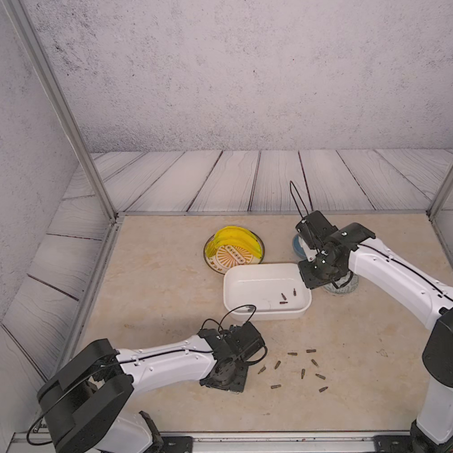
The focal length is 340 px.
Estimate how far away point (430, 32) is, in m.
0.830
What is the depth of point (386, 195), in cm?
122.0
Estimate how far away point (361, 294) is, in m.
1.010
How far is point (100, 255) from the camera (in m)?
1.177
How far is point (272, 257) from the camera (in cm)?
110.5
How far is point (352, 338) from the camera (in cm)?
92.2
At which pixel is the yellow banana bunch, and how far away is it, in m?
(230, 235), 1.093 m
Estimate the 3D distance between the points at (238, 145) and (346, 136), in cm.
33.3
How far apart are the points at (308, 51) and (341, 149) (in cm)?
32.0
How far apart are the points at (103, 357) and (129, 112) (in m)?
0.751
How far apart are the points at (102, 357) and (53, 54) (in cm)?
79.8
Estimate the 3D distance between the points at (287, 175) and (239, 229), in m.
0.247
